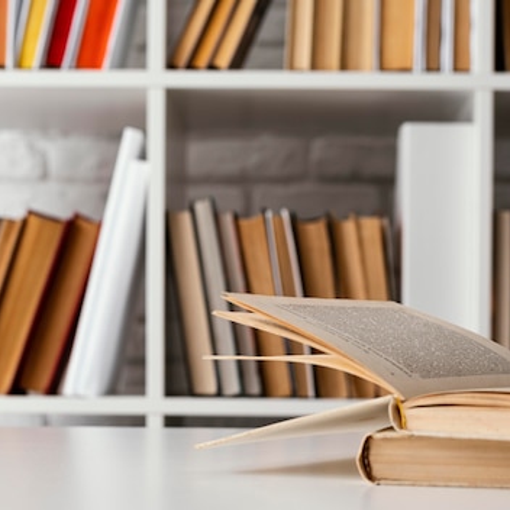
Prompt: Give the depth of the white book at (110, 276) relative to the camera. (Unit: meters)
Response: 1.69

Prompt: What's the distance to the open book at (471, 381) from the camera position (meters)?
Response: 1.04

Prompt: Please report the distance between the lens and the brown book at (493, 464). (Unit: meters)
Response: 0.98

